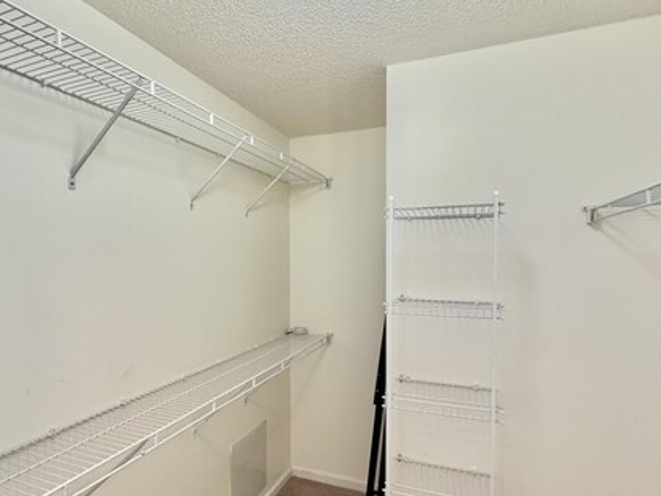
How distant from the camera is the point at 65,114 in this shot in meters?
1.19

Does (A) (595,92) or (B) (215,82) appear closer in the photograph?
(A) (595,92)

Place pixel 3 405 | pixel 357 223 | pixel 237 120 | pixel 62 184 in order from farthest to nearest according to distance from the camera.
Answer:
1. pixel 357 223
2. pixel 237 120
3. pixel 62 184
4. pixel 3 405

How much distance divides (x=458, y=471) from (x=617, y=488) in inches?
22.4

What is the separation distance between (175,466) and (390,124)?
185cm

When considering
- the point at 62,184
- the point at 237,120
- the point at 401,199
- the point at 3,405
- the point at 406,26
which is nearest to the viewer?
the point at 3,405

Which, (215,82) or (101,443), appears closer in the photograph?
(101,443)

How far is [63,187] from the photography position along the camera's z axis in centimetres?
118

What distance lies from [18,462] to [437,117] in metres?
1.96

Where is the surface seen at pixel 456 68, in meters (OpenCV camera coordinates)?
(0.55, -0.79, 1.77)

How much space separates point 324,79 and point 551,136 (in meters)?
1.05

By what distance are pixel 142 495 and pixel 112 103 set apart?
4.92ft

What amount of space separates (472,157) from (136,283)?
1510 mm

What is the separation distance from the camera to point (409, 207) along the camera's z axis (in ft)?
5.85

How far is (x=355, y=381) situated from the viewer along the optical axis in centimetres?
262

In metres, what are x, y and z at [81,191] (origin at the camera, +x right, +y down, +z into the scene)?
(-0.85, -0.19, 1.24)

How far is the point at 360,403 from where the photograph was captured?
8.50 feet

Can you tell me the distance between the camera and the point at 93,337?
1.25m

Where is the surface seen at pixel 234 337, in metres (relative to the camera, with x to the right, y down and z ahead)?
(-0.55, 0.51, 2.09)

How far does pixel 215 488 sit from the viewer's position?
188 cm

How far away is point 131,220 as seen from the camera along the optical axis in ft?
4.72

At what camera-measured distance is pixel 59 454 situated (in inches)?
39.7
